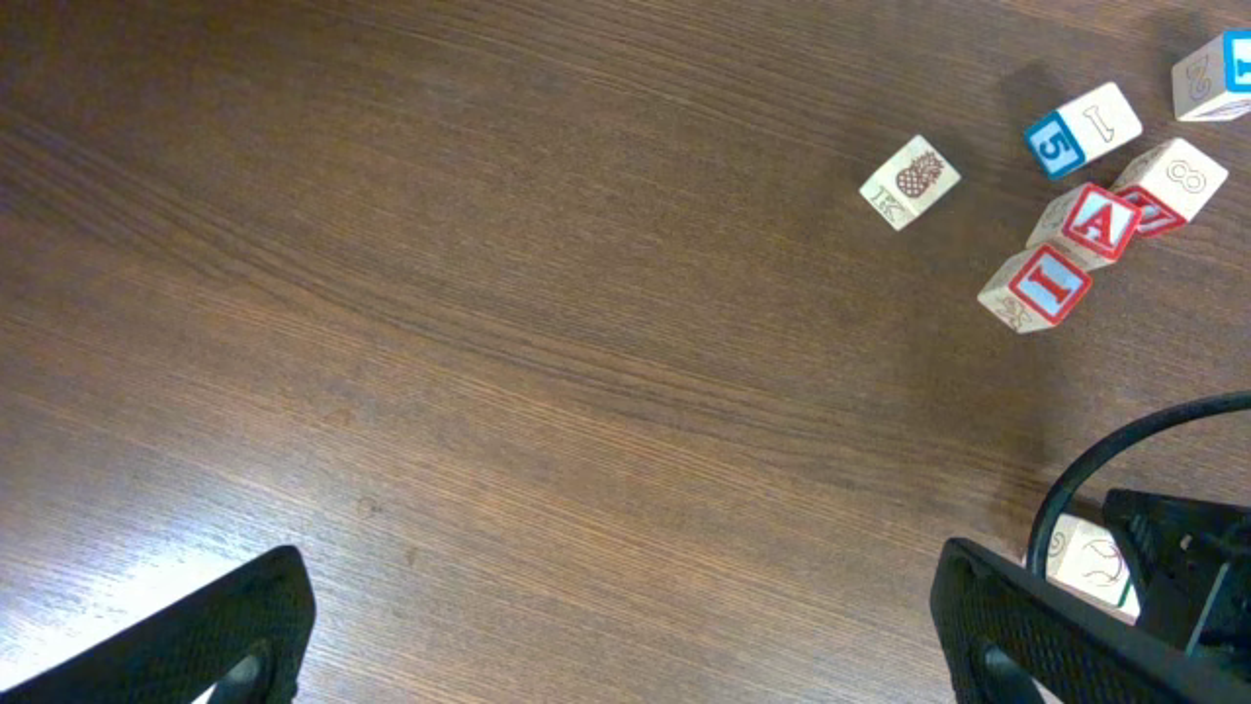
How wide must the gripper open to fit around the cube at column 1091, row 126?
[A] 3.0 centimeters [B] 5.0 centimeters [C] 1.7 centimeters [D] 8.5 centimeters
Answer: A
